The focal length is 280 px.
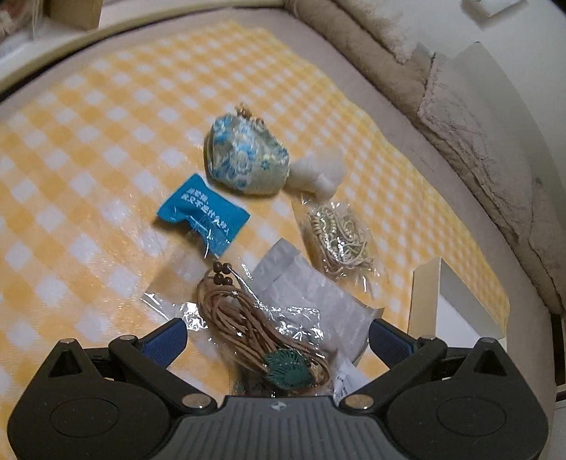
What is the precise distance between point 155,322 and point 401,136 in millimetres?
676

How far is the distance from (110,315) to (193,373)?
0.07m

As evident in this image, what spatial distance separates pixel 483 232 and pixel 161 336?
2.971ft

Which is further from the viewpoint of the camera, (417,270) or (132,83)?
(417,270)

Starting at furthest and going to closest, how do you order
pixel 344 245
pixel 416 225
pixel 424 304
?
1. pixel 416 225
2. pixel 424 304
3. pixel 344 245

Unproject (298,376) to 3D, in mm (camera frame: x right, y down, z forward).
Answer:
(11, 98, 168)

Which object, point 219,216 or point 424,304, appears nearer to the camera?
point 219,216

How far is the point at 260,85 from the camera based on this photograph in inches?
14.87

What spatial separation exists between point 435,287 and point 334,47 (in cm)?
72.0

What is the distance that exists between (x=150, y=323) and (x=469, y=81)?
1.25 metres

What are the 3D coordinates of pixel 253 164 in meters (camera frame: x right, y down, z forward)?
(-0.027, -0.062, 0.254)

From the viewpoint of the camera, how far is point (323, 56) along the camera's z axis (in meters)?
0.59

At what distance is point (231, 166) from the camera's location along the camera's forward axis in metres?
0.25

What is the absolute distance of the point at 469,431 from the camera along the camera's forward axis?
0.04 m

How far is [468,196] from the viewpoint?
0.75 metres

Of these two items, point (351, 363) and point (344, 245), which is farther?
point (344, 245)

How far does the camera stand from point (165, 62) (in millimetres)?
287

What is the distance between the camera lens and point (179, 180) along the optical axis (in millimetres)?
234

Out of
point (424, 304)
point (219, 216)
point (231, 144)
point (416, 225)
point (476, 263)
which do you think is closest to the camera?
point (219, 216)

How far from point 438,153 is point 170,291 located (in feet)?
2.82

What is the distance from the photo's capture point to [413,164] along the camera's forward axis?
58.2cm

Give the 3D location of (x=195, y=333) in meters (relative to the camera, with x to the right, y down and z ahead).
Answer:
(-0.064, 0.075, 0.186)

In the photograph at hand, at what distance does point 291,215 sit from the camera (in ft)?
0.98
